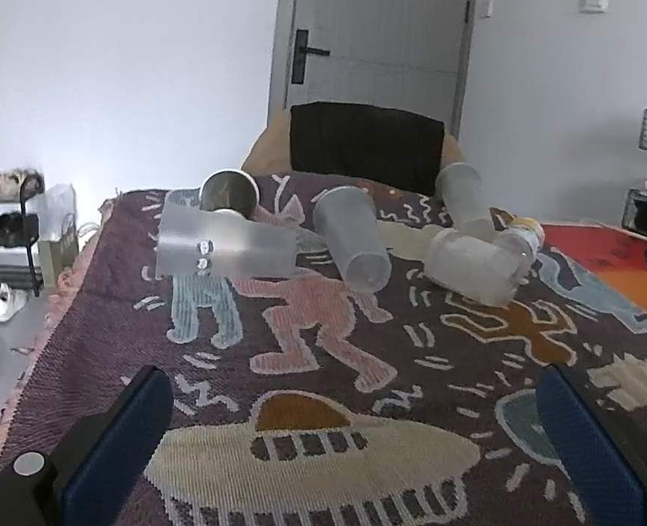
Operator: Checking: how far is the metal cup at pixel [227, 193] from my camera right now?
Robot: 58 cm
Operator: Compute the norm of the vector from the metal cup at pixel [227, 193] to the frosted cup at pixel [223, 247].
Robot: 12 cm
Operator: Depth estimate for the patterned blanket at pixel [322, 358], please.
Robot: 39 cm
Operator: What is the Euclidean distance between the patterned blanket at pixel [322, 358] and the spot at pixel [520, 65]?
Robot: 159 cm
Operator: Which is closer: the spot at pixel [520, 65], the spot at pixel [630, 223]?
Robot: The spot at pixel [630, 223]
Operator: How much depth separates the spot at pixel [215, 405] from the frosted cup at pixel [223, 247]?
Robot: 16 cm
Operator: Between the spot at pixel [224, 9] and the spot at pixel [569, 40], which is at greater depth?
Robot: The spot at pixel [224, 9]
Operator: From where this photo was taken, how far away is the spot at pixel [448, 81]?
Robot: 195 cm
